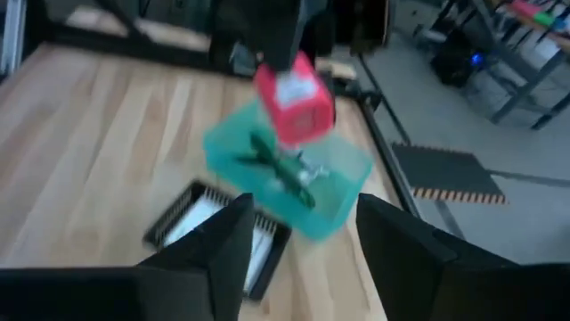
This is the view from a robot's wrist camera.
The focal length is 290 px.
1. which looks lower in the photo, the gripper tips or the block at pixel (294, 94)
The gripper tips.
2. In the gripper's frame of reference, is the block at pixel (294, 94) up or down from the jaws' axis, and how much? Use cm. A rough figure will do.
Up by 4cm.
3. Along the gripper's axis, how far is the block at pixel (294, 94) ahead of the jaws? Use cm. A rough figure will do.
5cm.
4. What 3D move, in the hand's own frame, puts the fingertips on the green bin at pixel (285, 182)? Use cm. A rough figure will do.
Left by 1cm, then down by 15cm, then forward by 35cm.
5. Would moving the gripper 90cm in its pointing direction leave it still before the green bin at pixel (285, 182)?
No.
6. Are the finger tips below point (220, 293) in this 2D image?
No.
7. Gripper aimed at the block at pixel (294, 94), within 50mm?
Yes.
